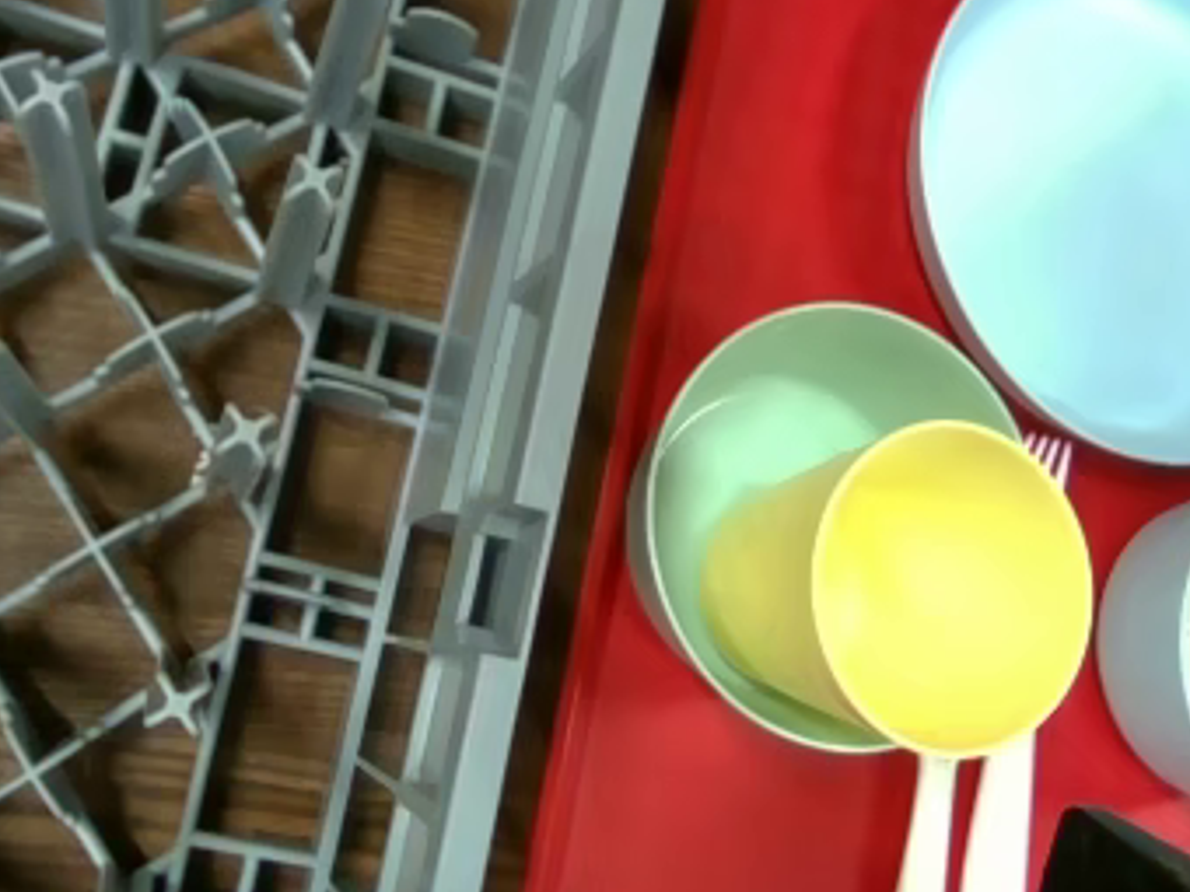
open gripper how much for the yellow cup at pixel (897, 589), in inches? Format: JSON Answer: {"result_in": 3.3}
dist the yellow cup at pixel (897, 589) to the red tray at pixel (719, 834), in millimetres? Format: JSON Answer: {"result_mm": 88}
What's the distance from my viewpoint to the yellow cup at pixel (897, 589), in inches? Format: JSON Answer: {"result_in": 12.6}
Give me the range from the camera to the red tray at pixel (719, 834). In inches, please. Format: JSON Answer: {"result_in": 13.1}
